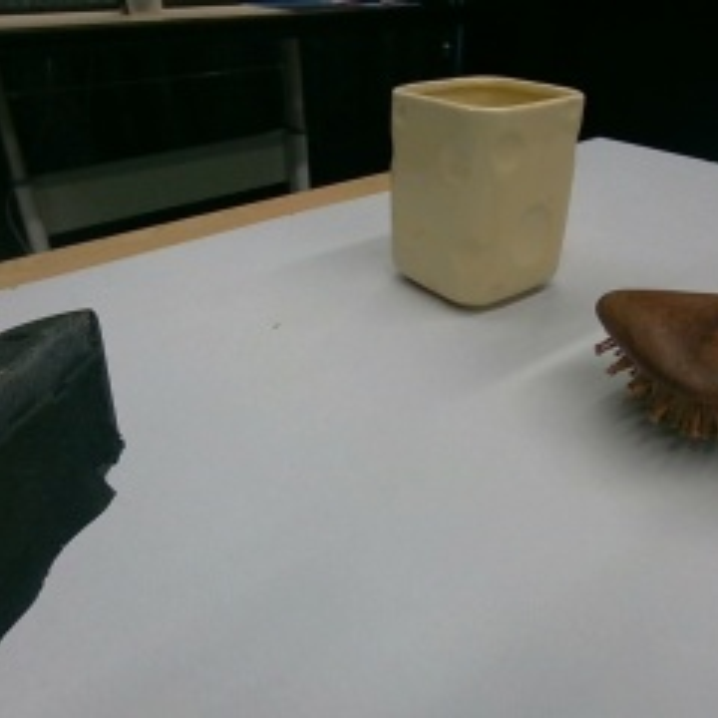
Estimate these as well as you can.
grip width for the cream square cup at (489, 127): 9.7 centimeters.
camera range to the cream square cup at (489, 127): 30.7 centimeters.
